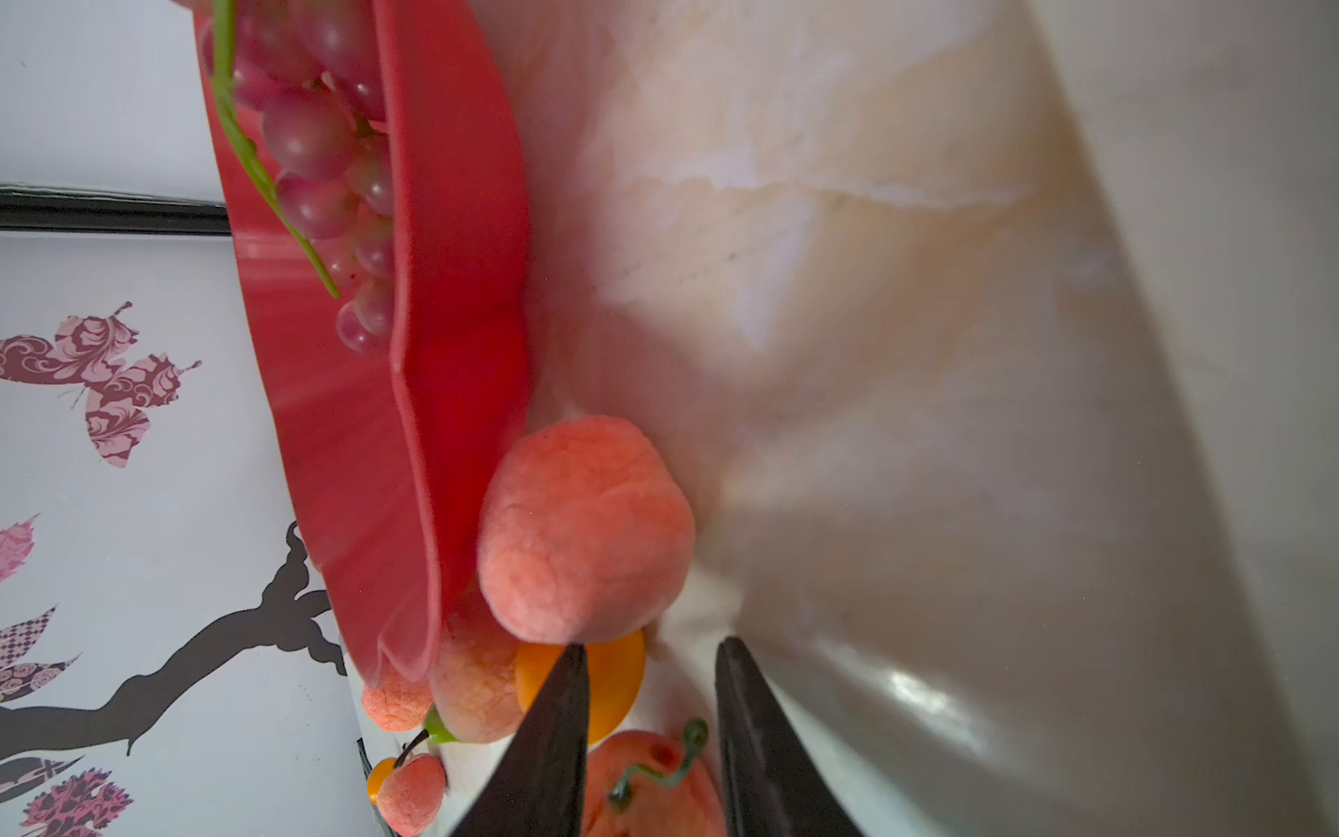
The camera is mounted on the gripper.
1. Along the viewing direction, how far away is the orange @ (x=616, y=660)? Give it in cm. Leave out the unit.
11
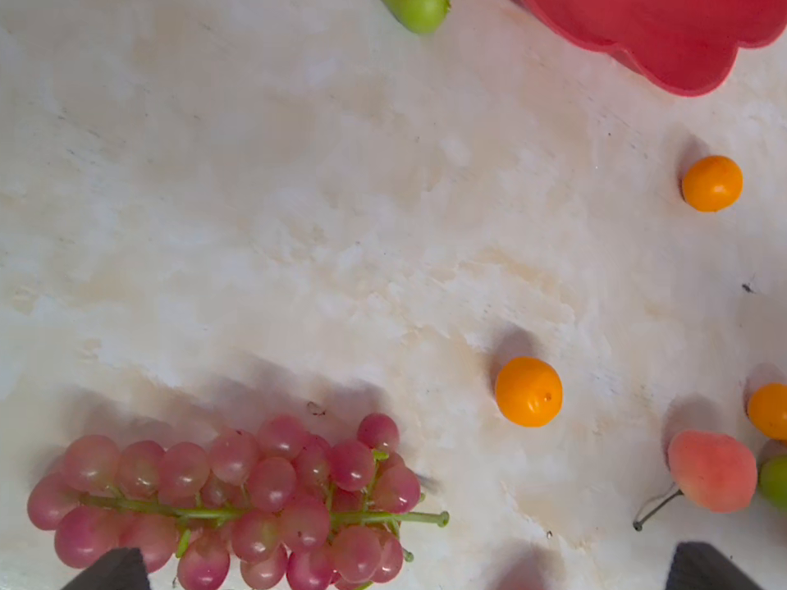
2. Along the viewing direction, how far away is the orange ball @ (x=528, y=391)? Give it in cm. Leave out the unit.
26
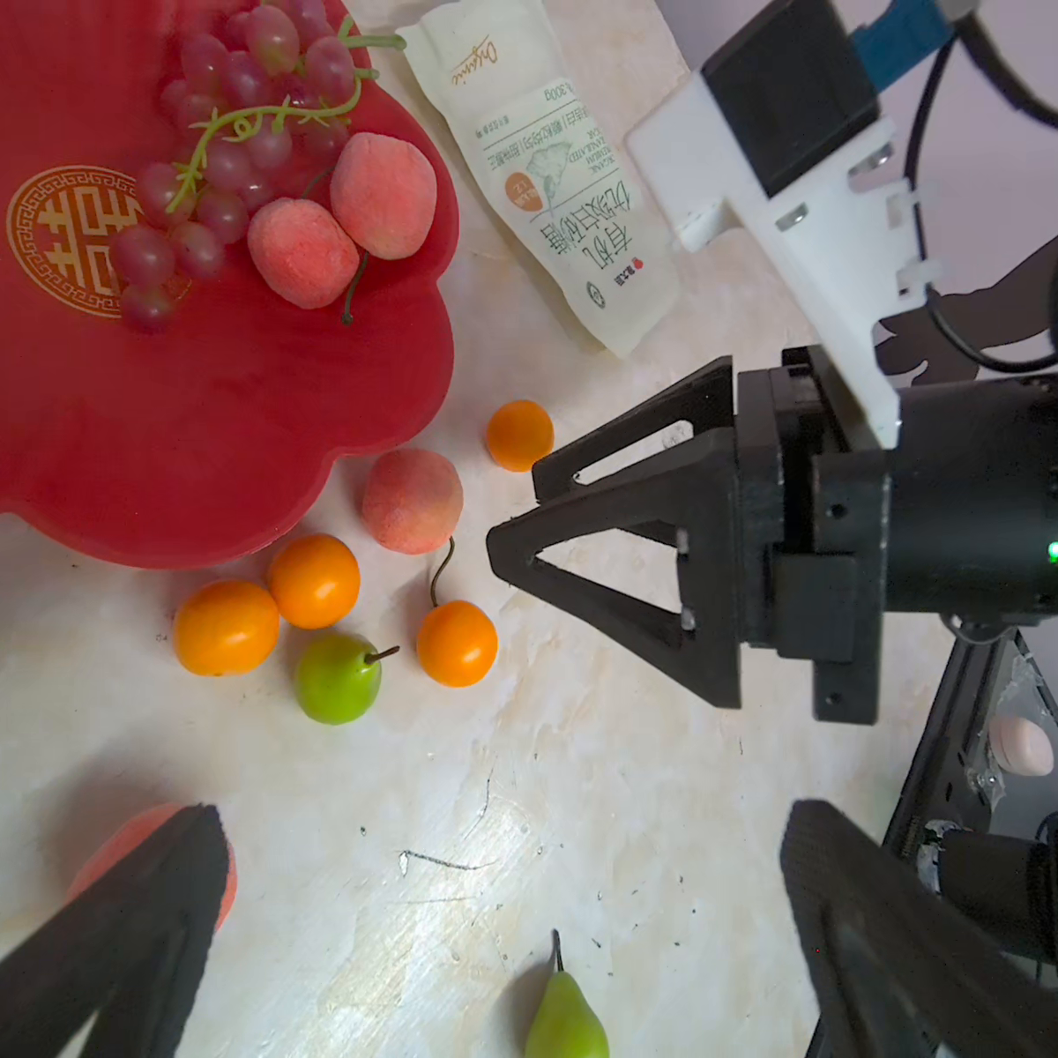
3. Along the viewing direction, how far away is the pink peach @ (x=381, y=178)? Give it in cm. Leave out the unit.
22
